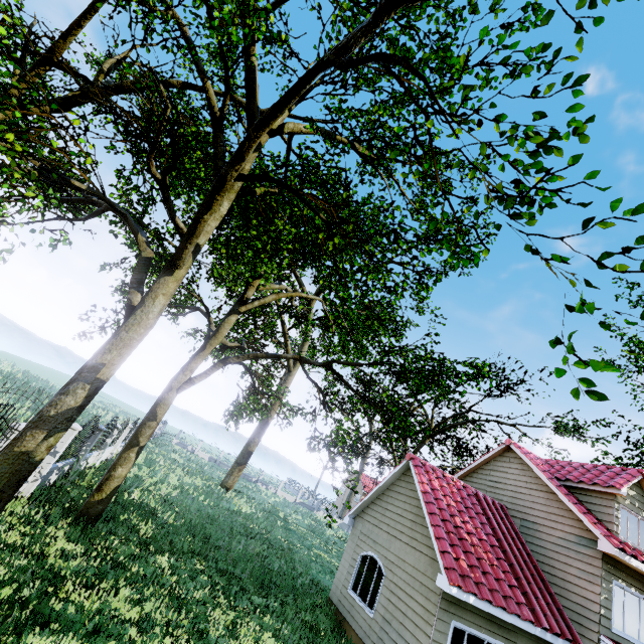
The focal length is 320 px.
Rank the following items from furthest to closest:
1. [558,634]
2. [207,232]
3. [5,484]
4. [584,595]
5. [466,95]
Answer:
[584,595] > [558,634] > [207,232] > [5,484] > [466,95]

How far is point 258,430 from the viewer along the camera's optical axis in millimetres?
28141

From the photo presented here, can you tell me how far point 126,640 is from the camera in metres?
6.12

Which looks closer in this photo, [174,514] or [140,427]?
[140,427]

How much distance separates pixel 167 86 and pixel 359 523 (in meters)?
18.7

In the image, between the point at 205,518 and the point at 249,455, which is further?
the point at 249,455

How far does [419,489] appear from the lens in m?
11.9

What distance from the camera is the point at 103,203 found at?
31.1 feet

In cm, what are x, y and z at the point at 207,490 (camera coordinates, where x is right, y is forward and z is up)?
(-799, 2253, -1179)

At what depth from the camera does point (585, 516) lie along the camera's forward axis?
37.2 ft

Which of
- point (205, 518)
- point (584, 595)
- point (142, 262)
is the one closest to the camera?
point (142, 262)

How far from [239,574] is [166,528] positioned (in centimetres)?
328

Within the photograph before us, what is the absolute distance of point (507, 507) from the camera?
14195 millimetres

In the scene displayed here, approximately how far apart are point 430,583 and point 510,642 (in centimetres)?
286

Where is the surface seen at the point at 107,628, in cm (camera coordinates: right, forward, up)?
(-404, 606, -577)

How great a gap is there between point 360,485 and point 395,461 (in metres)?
28.5

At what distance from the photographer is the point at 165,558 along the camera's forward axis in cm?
995

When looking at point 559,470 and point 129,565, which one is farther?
point 559,470

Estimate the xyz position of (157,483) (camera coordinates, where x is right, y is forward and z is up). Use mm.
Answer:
(-8838, 17297, -8675)

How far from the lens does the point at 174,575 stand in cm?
938

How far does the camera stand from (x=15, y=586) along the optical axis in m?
5.75

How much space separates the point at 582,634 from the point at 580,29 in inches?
607

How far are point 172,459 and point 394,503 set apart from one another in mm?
21670
